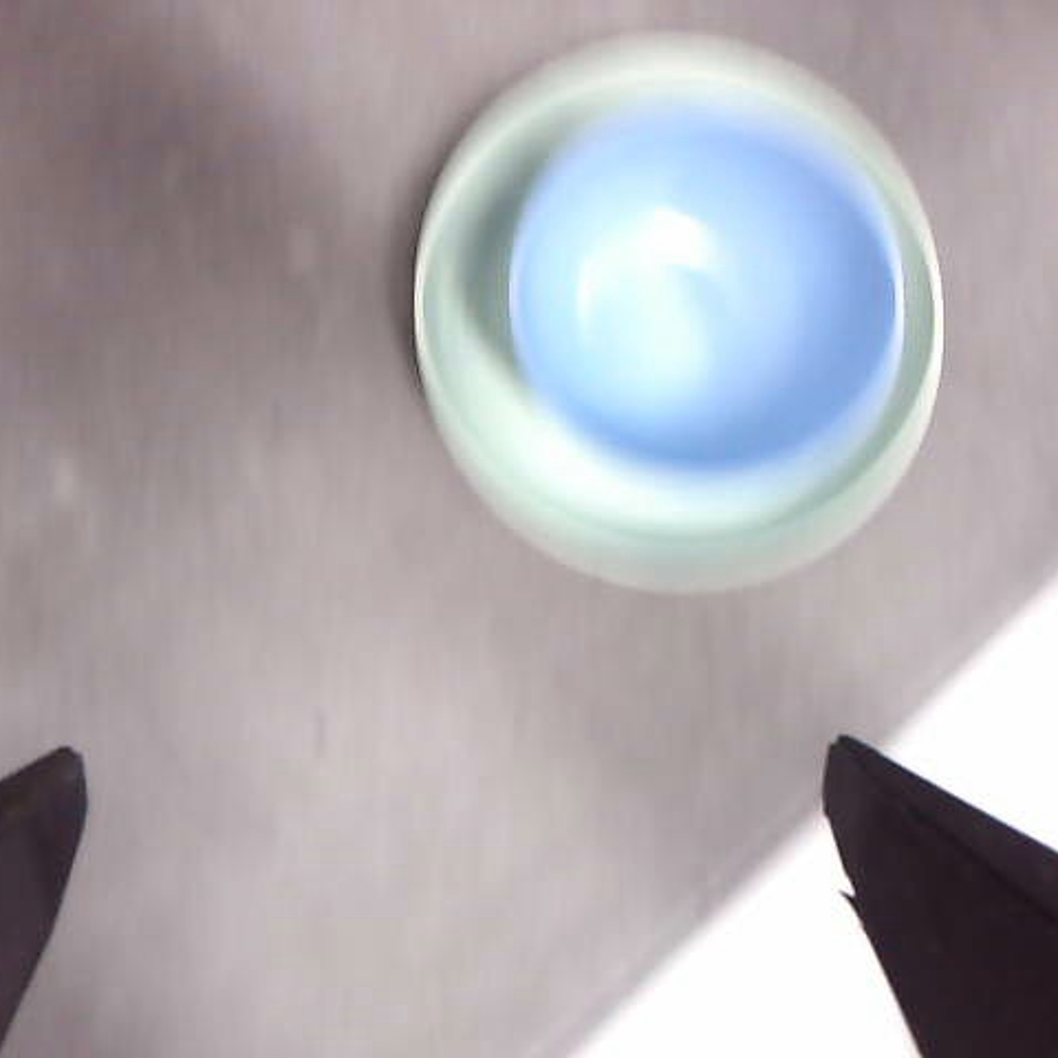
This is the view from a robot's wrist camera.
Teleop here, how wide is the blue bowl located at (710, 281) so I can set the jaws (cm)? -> In reality, the blue bowl located at (710, 281) is 13.6 cm wide.
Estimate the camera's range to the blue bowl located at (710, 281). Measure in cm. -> From the viewpoint of this photo, the blue bowl located at (710, 281) is 39.2 cm away.
